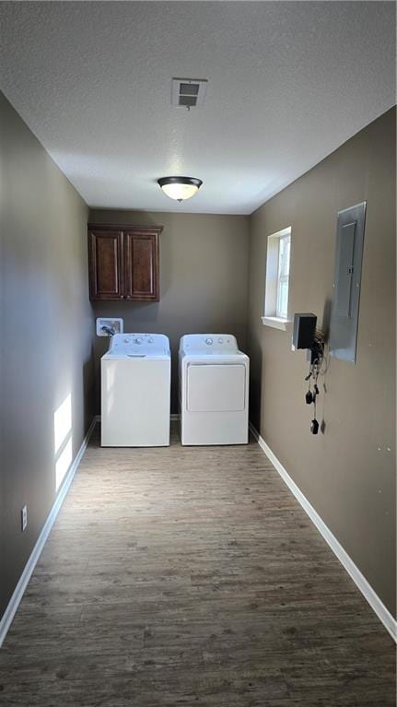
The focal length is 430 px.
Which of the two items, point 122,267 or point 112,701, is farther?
point 122,267

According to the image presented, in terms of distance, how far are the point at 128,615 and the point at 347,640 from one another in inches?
37.4

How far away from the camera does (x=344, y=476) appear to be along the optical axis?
234 cm

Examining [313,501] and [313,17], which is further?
[313,501]

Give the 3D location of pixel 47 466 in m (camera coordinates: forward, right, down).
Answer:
(2.58, -0.91, 0.68)

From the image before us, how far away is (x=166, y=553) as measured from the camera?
2381 millimetres

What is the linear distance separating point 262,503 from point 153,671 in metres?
1.47

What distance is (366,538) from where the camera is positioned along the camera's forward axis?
209 centimetres

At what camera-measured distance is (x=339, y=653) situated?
1.75 meters

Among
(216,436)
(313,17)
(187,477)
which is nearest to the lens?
(313,17)

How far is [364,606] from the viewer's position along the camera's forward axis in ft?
6.59

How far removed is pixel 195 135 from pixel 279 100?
0.56m

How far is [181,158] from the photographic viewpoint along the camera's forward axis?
105 inches

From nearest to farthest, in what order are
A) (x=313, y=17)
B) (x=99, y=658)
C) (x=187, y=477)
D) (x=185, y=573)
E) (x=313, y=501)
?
(x=313, y=17) < (x=99, y=658) < (x=185, y=573) < (x=313, y=501) < (x=187, y=477)

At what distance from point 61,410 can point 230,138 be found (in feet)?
6.70

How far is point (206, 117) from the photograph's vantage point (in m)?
2.03

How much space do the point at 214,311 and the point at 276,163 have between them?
7.26ft

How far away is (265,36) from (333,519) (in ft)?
7.58

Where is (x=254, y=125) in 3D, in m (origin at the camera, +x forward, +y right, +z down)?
(2.13, 0.28, -1.13)

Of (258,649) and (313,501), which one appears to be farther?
(313,501)

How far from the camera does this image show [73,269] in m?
3.47

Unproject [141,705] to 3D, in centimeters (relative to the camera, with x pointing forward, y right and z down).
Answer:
(151, -20, 124)

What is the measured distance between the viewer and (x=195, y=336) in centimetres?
451
